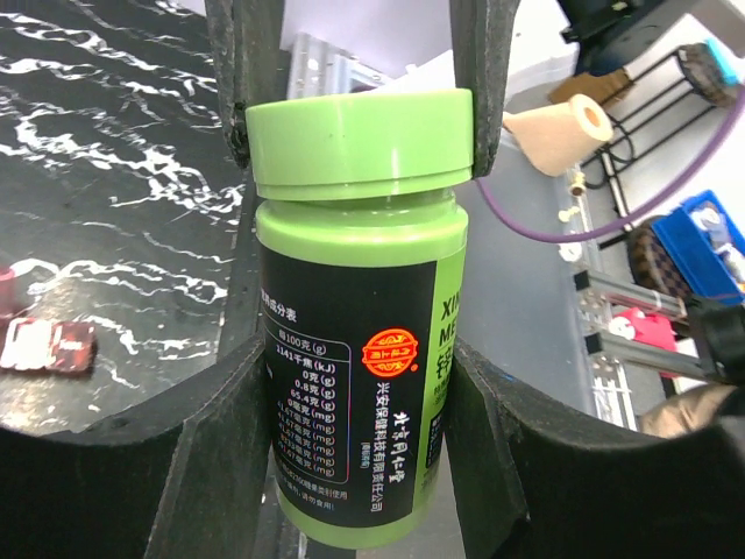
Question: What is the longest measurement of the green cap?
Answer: 4.5 cm

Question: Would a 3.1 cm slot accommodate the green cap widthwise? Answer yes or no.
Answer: yes

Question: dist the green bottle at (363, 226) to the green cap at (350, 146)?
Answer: 1.5 cm

